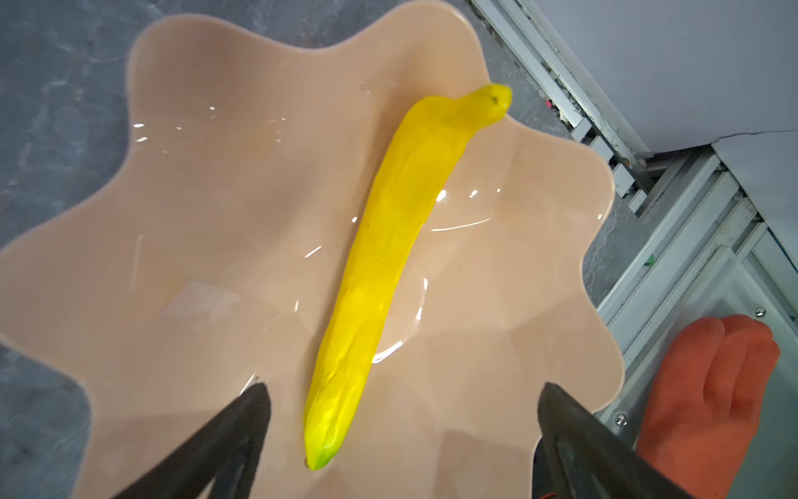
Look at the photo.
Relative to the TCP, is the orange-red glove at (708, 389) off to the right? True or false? True.
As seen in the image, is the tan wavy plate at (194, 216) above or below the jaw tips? Above.
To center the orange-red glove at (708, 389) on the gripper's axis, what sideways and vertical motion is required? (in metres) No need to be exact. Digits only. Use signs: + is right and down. [0.24, 0.11]
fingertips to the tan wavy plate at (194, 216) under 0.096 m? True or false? False.
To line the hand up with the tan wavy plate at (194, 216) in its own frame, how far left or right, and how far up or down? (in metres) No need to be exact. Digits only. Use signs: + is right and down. [-0.10, -0.04]
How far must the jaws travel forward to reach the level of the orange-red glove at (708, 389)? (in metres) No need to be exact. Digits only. 0.09
